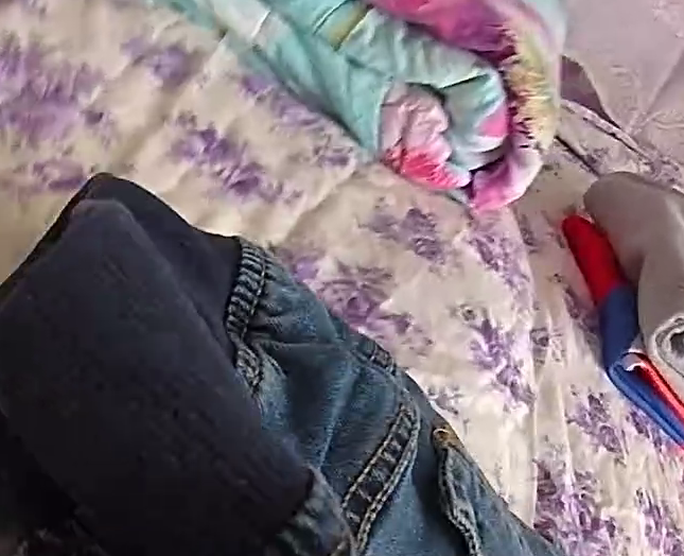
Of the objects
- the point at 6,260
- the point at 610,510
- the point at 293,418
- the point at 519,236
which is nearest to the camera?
the point at 293,418

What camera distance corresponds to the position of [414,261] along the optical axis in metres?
0.32

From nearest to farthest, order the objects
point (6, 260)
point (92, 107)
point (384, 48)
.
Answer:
point (6, 260), point (92, 107), point (384, 48)

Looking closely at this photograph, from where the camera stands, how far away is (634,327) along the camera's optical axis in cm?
40.6

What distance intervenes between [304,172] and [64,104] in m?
0.12

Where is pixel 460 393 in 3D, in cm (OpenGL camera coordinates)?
(4.9, -4.6, -26.4)

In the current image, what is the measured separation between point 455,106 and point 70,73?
0.703 feet

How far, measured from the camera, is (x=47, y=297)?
0.279ft

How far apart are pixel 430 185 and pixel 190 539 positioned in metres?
0.32

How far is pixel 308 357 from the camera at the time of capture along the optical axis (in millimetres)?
140

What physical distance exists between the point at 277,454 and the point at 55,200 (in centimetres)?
16.9

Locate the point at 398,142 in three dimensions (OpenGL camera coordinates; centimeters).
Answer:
(3.3, 7.9, -37.3)

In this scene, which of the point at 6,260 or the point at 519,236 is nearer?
the point at 6,260

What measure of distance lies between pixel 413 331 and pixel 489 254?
0.12 m

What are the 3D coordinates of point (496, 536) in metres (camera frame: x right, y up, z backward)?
(0.040, -0.062, -0.152)

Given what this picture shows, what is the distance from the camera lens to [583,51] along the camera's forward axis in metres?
0.72

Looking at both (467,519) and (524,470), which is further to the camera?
(524,470)

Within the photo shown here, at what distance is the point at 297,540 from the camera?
8.2 cm

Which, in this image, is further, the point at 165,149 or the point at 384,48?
the point at 384,48

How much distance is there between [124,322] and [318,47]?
32.5cm

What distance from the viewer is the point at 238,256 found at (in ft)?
0.48

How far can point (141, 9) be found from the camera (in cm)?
35.3

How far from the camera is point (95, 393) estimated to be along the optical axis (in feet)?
0.27
